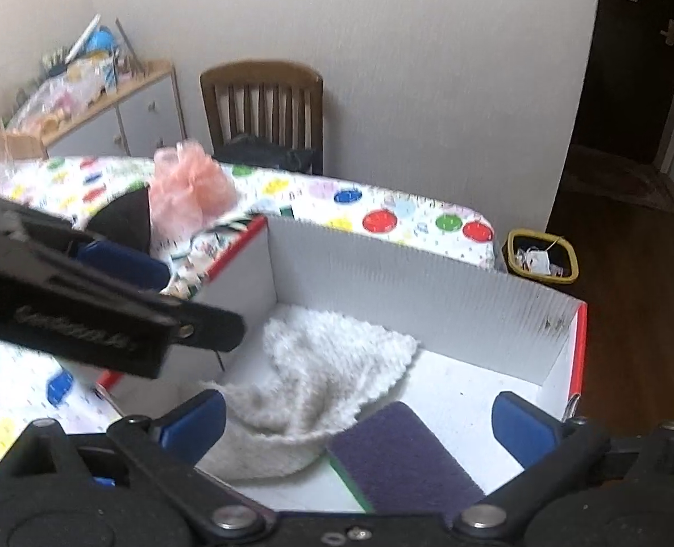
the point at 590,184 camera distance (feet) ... 6.9
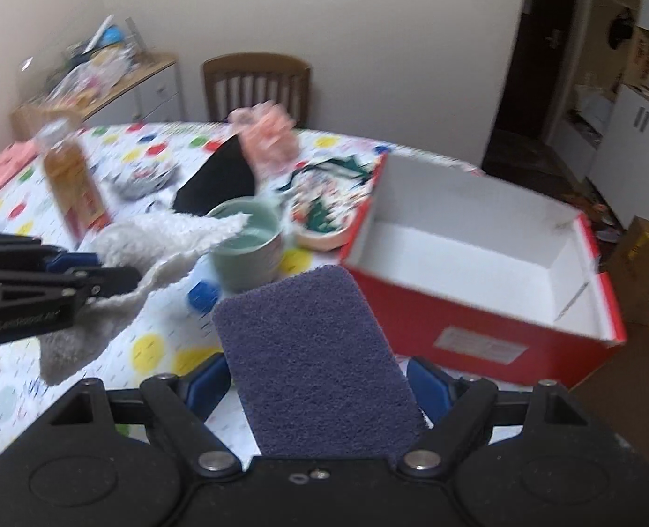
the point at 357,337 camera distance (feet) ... 0.5
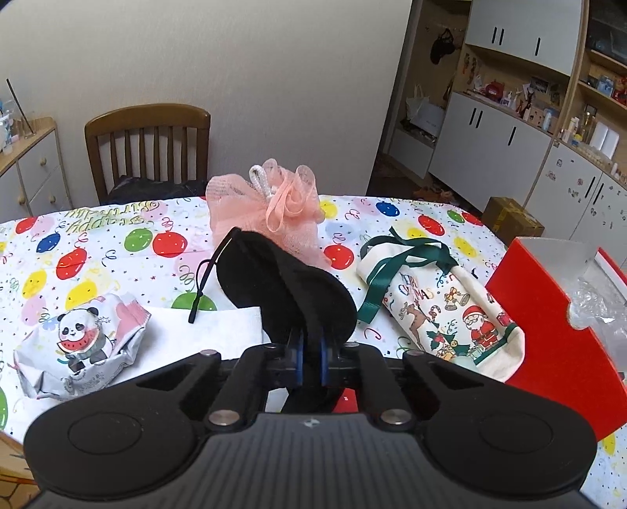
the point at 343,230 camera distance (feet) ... 1.2
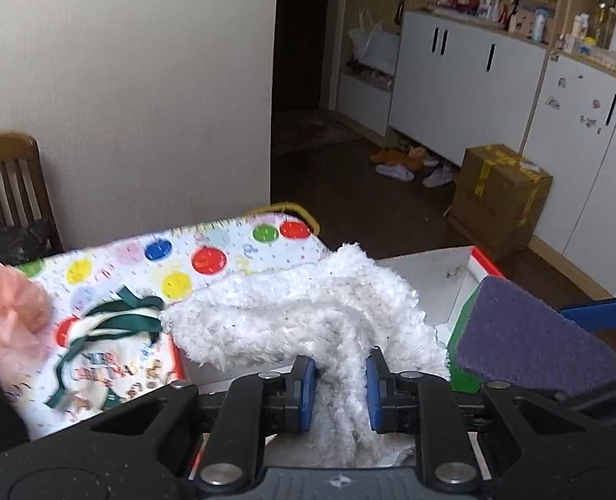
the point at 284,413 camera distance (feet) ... 0.3
